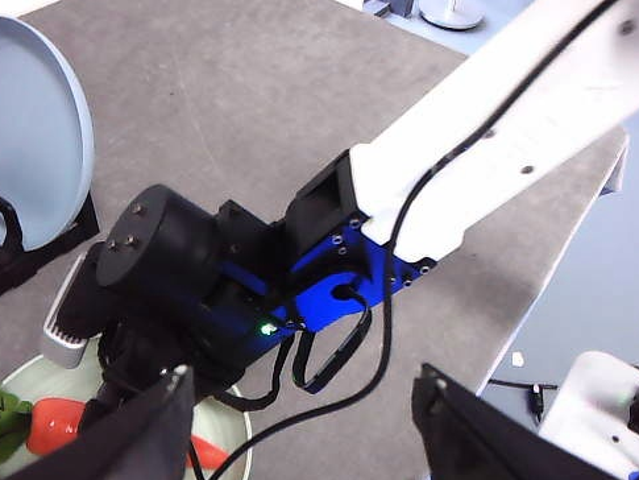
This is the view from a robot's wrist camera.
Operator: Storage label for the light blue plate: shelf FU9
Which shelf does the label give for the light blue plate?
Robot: Shelf FU9
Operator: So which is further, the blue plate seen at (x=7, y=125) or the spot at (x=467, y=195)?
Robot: blue plate seen at (x=7, y=125)
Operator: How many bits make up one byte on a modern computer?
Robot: Eight bits
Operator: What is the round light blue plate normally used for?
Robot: It's normally used for serving or holding food.
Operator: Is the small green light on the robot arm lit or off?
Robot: It's lit.
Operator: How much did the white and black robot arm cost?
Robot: The photo can't tell that.
